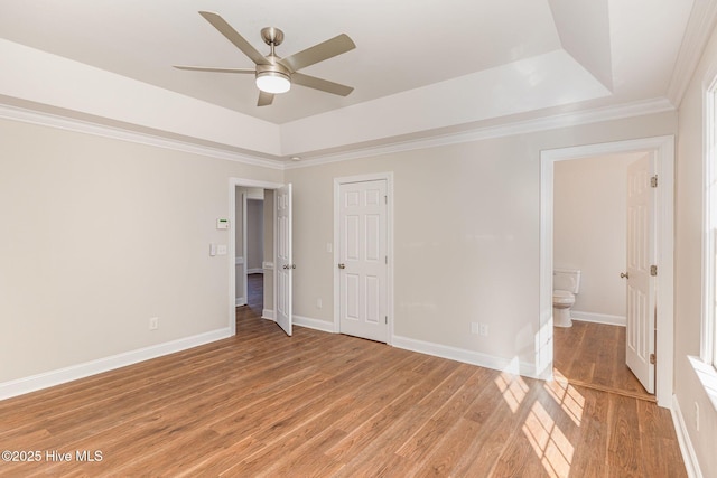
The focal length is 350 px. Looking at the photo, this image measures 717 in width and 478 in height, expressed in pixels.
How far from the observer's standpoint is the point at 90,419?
2.64 meters

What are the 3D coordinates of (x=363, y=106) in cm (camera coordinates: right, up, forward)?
(6, 148, 395)

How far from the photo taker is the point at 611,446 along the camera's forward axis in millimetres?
2299

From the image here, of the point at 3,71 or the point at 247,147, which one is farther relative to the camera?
the point at 247,147

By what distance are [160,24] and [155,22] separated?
0.11ft

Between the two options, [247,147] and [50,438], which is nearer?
[50,438]

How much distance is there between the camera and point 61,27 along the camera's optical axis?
8.04 ft

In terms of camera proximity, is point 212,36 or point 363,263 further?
point 363,263

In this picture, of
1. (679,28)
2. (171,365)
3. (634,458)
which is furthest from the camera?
(171,365)

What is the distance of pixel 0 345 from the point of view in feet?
9.76

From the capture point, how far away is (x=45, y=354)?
10.5 feet

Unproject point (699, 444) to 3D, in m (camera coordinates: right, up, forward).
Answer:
(1.83, -1.10, 1.89)

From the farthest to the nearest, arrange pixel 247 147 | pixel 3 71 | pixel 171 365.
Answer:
pixel 247 147 > pixel 171 365 > pixel 3 71

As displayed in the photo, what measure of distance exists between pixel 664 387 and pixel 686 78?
227 centimetres

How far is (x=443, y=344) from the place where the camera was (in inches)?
156

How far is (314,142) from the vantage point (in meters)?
4.52

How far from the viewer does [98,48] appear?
2748 mm

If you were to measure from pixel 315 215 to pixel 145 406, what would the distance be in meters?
3.00

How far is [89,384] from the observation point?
128 inches

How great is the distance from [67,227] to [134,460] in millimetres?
2314

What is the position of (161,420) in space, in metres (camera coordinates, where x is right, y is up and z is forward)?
(-1.46, -1.35, 2.63)

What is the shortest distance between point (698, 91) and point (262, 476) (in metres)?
3.35

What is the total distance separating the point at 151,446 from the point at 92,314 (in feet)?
6.05
